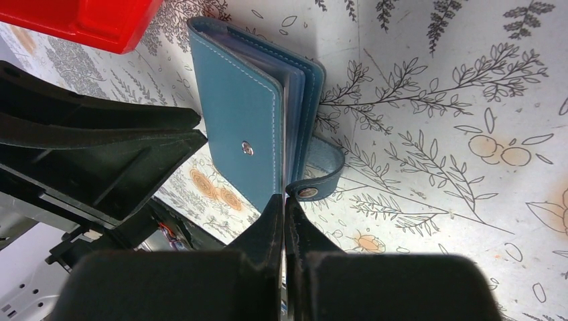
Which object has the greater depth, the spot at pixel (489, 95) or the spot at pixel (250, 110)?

spot at pixel (250, 110)

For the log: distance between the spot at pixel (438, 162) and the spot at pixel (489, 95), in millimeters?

34

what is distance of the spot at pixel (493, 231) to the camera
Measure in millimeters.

125

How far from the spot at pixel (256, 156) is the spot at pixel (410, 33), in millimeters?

88

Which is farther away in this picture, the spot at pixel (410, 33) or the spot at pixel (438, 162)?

spot at pixel (438, 162)

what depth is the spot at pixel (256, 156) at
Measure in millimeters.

150

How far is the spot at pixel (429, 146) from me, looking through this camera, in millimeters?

119

